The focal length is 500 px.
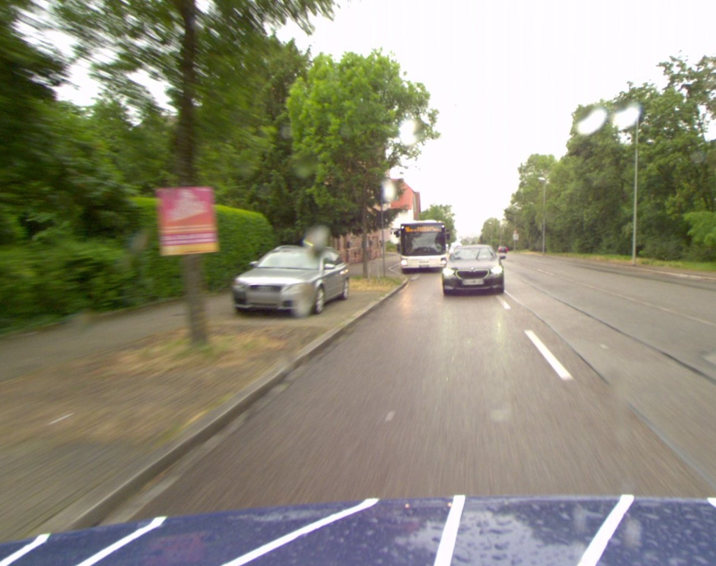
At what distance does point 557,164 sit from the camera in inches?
2834

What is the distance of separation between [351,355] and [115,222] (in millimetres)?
6221

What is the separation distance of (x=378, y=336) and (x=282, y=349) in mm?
1853

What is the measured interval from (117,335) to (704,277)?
2390 centimetres

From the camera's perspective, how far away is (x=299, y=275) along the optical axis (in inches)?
446

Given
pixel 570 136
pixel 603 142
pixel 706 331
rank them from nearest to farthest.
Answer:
pixel 706 331
pixel 603 142
pixel 570 136

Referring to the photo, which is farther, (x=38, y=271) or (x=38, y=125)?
(x=38, y=271)

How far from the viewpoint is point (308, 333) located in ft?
30.9

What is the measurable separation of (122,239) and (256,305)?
3.57m

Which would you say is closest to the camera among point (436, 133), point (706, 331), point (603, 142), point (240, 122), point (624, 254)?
point (240, 122)

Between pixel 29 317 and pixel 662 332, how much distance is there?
10659 millimetres

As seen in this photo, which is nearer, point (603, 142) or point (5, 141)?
point (5, 141)

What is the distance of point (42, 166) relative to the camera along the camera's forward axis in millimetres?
8311

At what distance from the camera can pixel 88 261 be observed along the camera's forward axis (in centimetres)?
1027

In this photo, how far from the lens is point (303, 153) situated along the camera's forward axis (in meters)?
17.4

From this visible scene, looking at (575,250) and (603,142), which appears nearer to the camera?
(603,142)

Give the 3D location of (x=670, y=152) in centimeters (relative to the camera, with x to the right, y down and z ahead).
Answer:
(2207, -912, 3081)

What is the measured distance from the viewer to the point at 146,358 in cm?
763

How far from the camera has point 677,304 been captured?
11.6 meters

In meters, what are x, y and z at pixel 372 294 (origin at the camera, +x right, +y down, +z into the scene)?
(0.63, 0.34, 16.01)

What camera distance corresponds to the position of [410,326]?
10313mm

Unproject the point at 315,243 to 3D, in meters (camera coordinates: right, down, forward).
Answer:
(-1.71, -1.94, 24.41)

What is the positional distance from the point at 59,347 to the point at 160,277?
4.12m
